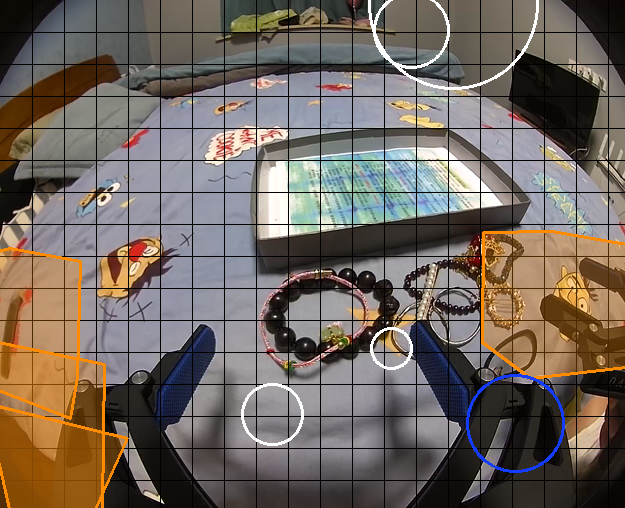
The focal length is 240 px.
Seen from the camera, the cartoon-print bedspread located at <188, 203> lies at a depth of 27.7 cm.
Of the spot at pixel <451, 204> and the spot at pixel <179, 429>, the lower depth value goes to the spot at pixel <179, 429>.
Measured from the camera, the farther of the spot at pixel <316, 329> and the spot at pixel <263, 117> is the spot at pixel <263, 117>.
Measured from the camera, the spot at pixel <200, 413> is 12.7 cm away.
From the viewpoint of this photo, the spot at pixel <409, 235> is 19.0 cm away.
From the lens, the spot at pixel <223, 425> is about 12.3 cm away.
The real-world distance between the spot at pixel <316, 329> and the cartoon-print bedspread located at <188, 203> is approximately 23.2 cm.
